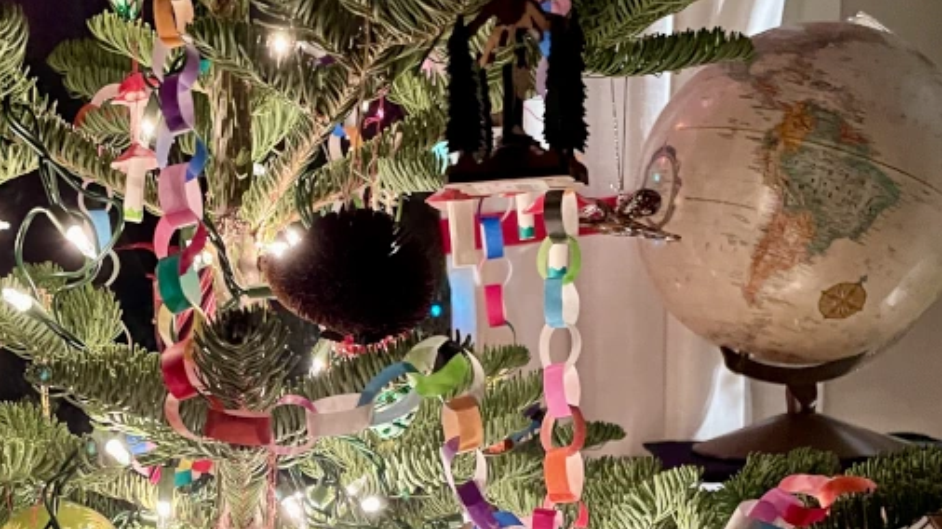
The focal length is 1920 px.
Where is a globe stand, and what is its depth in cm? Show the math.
Pixel: (795, 416)
Opposite edges: (695, 442), (907, 444)
Size in the image = √((907 − 695)² + (444 − 442)²) = 212 px
True size ≈ 19.1 cm
Depth = focal length × true size ÷ size in the image = 1920 × 19.1 ÷ 212 = 173.0 cm
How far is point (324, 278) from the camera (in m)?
0.961
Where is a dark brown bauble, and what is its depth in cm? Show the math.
Pixel: (358, 274)
Opposite edges: (265, 272), (438, 276)
Size in the image = √((438 − 265)² + (276 − 272)²) = 173 px
True size ≈ 8.7 cm
Depth = focal length × true size ÷ size in the image = 1920 × 8.7 ÷ 173 = 96.6 cm
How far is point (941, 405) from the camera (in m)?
2.078
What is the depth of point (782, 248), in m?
1.597
